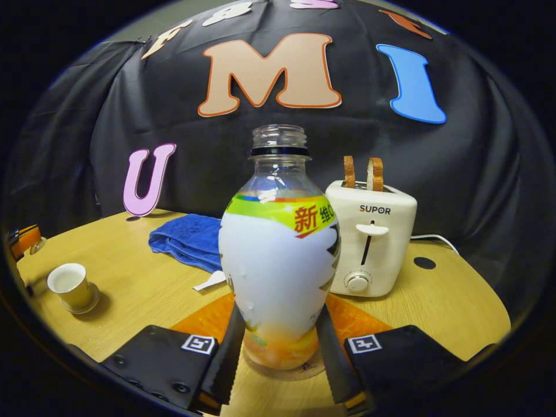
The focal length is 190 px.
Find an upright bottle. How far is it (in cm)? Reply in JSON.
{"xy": [279, 265], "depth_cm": 7.0}
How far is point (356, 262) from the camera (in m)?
0.21
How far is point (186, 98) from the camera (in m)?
0.43
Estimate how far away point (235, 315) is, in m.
0.10
